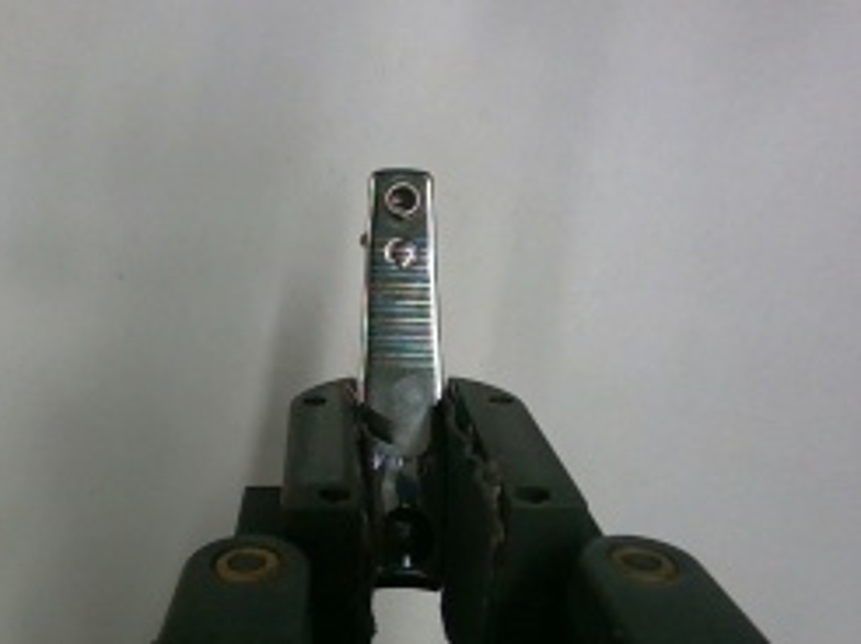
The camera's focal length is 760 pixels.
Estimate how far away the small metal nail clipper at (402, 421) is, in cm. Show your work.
Actual span ≈ 5.1 cm
Edges: (402, 169), (402, 582)
Apparent span = 582 - 169 = 413 px
Depth = focal length × actual span / apparent span = 760 × 5.1 / 413 = 9.4 cm
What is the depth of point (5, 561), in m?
0.162
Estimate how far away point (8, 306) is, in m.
0.168
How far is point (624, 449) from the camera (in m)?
0.155
